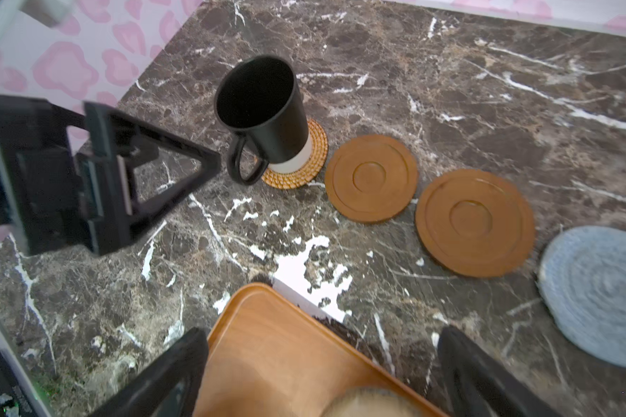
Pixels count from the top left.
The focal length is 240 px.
Q: Say how far the tool tip is from the tan rattan coaster near (310, 165). (Unit: centimeters)
A: 24 cm
